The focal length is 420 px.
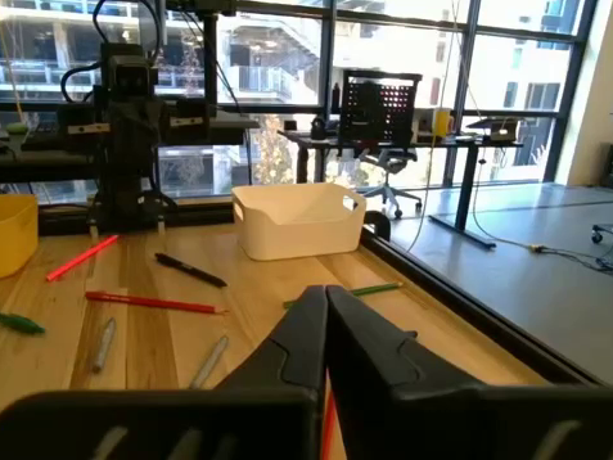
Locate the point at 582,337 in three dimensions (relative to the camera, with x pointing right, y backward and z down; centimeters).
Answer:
(127.4, -196.1, 49.6)

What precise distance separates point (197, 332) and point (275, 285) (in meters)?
0.135

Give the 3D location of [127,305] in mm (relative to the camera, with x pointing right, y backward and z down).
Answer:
(-205, -466, 86)

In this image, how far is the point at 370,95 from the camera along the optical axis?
243.9 cm

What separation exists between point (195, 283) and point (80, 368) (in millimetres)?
187

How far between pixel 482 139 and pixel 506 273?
91.4 centimetres

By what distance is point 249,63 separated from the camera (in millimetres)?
3464

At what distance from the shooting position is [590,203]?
424.6cm

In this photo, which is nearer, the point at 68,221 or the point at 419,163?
the point at 68,221

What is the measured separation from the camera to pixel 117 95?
1.828 ft

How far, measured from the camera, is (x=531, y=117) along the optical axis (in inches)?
179.65

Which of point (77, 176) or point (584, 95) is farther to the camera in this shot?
point (584, 95)

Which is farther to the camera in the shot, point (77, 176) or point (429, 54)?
point (429, 54)

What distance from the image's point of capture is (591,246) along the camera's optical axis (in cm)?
311.5

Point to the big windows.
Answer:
(37, 50)

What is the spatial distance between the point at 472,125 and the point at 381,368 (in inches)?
127.28

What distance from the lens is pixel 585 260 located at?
284.8 centimetres

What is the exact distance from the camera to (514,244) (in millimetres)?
3072
